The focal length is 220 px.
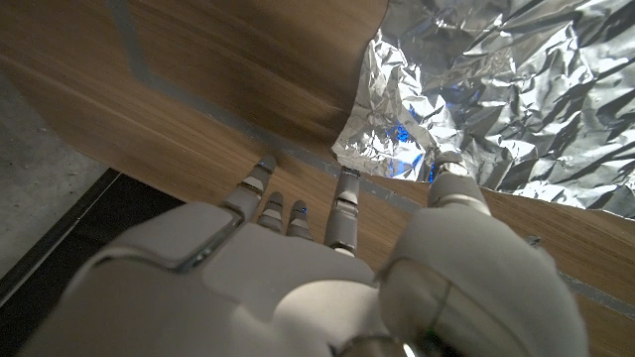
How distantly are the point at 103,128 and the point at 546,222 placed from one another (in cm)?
53.5

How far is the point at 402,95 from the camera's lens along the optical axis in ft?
0.496

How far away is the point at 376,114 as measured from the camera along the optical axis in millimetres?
159

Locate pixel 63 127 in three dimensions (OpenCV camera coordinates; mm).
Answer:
(-407, -86, 347)

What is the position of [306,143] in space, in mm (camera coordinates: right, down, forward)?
(-15, -39, 216)

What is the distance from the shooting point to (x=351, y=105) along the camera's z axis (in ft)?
0.569

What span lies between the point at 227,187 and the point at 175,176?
0.319ft

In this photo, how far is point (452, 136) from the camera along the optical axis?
0.162 metres

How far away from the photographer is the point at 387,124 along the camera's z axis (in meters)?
0.160

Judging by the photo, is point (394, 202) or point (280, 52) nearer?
point (280, 52)

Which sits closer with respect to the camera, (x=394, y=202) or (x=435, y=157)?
(x=435, y=157)

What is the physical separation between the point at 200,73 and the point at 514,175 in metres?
0.269

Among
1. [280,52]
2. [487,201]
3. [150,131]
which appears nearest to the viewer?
[280,52]

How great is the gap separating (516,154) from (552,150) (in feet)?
0.064

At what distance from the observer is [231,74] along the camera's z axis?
0.610 ft

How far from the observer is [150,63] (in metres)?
0.203

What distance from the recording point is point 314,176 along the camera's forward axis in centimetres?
24.8

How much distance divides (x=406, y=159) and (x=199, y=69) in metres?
0.188

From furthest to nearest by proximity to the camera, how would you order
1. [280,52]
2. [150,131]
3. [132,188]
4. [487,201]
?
1. [132,188]
2. [150,131]
3. [487,201]
4. [280,52]

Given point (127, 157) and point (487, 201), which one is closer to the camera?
point (487, 201)

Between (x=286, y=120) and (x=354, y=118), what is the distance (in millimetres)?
70

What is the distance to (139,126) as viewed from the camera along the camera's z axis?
0.926ft

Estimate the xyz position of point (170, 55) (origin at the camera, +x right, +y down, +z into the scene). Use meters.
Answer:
(-0.130, -0.104, 0.190)
